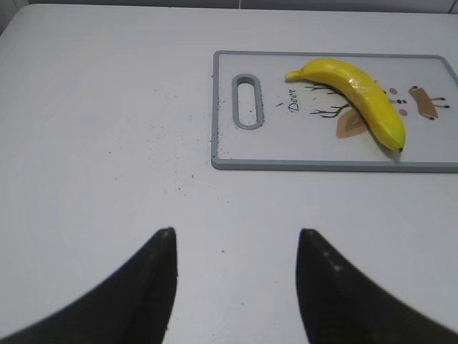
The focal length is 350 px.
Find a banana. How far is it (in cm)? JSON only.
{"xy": [339, 74], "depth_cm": 47.9}
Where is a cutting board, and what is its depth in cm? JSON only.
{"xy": [303, 127], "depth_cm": 45.6}
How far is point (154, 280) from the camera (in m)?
0.090
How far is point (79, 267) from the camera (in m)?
0.342
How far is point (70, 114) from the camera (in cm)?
47.5
